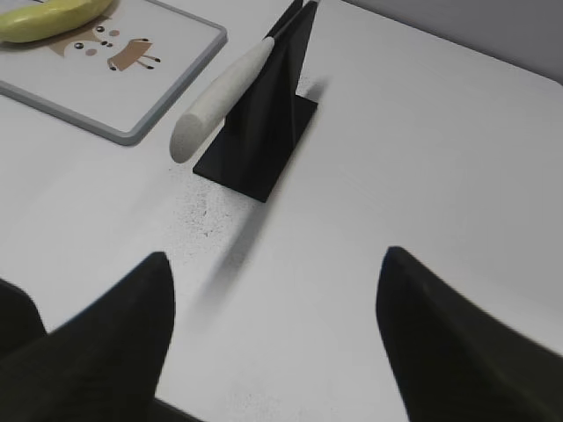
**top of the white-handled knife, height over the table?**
14.7 centimeters

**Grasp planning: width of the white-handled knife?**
2.0 centimeters

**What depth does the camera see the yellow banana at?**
45.7 centimeters

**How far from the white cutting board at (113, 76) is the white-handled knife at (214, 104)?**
24.8 centimeters

